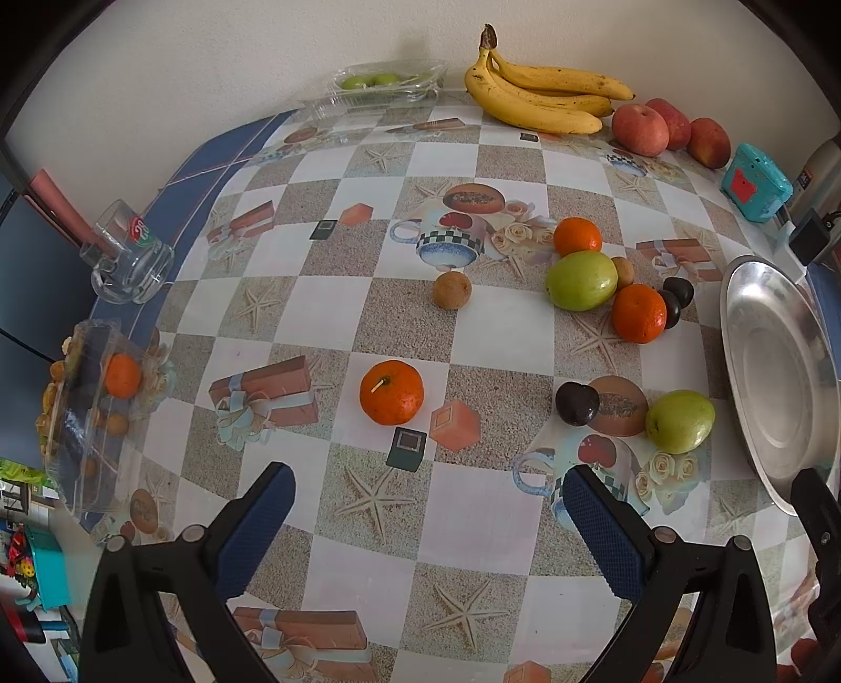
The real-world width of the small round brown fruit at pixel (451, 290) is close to 24 millimeters.
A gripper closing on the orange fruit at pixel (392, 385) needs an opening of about 36 millimeters.
